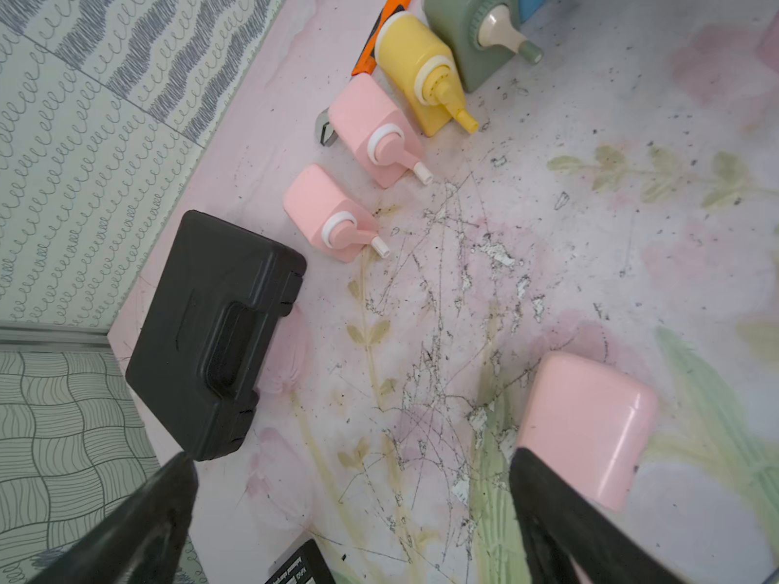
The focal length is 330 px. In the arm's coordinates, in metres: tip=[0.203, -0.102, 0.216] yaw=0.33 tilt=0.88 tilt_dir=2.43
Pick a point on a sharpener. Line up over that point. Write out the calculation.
Sharpener: at (588, 424)
Where the gripper would land: (485, 408)
Error right in the picture ≈ 0.065 m
Error up in the picture ≈ 0.001 m
Picture right, in the arm's axes = (cos(yaw), sin(yaw)) = (cos(0.33), sin(0.33)) = (0.946, 0.324)
Picture up, in the arm's axes = (-sin(yaw), cos(yaw)) = (-0.324, 0.946)
Move = error right × picture right + error up × picture up = 0.065 × (0.946, 0.324) + 0.001 × (-0.324, 0.946) = (0.061, 0.022) m
Goal = tip + move = (0.203, -0.102) + (0.061, 0.022) = (0.264, -0.080) m
Distance to move = √(0.061² + 0.022²) = 0.065 m
Already lined up (within 0.02 m)? 0.065 ≥ 0.02, so no
